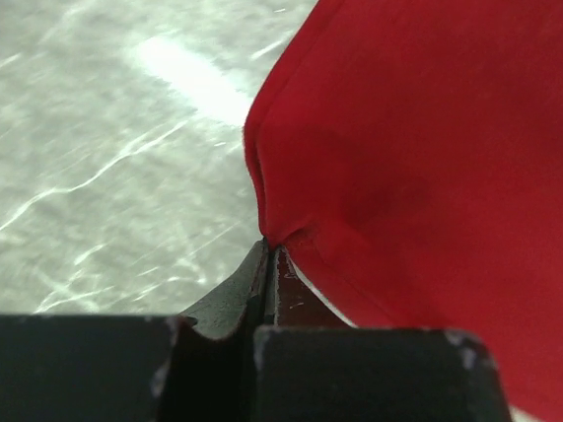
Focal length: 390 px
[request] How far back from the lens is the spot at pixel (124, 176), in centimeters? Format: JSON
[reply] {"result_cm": 22}
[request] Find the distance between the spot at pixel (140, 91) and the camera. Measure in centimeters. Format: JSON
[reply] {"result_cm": 20}
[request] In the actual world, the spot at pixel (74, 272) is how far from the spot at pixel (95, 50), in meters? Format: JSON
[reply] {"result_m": 0.14}
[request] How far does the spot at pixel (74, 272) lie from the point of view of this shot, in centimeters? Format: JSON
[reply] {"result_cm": 25}
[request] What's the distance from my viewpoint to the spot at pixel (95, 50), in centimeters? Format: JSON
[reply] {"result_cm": 19}
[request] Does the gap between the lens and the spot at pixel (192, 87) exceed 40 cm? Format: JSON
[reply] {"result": false}
